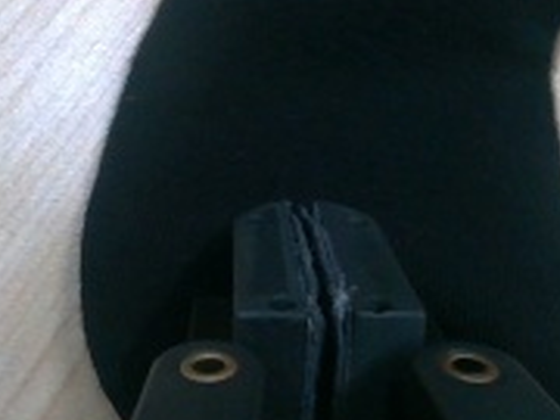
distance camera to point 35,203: 0.113 m
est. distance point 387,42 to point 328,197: 0.039 m
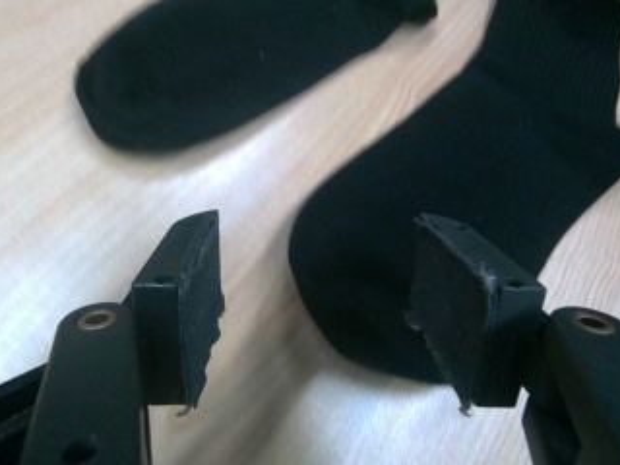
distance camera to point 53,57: 0.161 m
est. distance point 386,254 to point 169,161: 0.086 m
